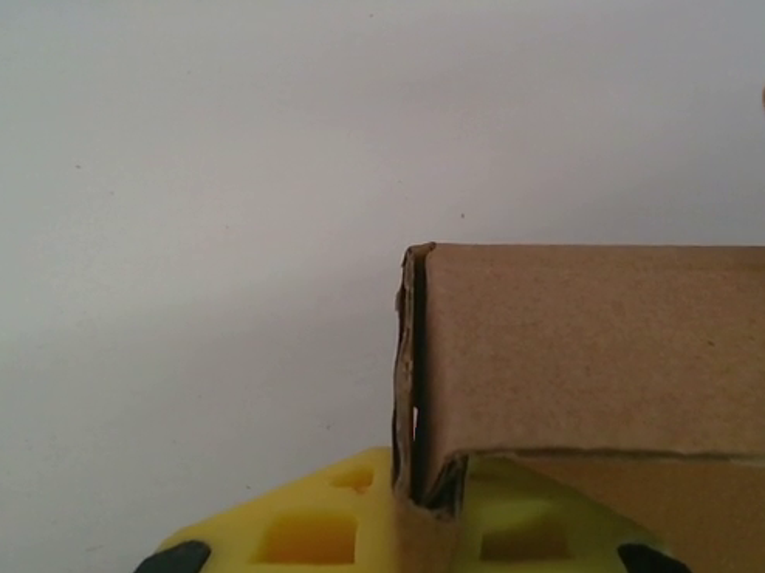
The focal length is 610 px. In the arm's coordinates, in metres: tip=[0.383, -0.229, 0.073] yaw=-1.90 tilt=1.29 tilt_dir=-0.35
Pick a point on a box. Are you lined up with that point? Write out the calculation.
Box: pixel (719, 392)
Going straight down, the gripper lands at: (422, 479)
Offset right in the image ≈ 0.034 m
Offset up in the image ≈ -0.002 m
Image right, in the arm's axes = (cos(yaw), sin(yaw)) = (cos(-1.90), sin(-1.90)) = (-0.323, -0.946)
Image up, in the arm's axes = (-sin(yaw), cos(yaw)) = (0.946, -0.323)
Move = offset right × image right + offset up × image up = 0.034 × (-0.323, -0.946) + (-0.002) × (0.946, -0.323) = (-0.013, -0.032) m
Goal = tip + move = (0.383, -0.229) + (-0.013, -0.032) = (0.370, -0.261) m
Length of the move = √((-0.013)² + (-0.032)²) = 0.035 m
Lined up (within 0.02 m)? 0.035 ≥ 0.02, so no
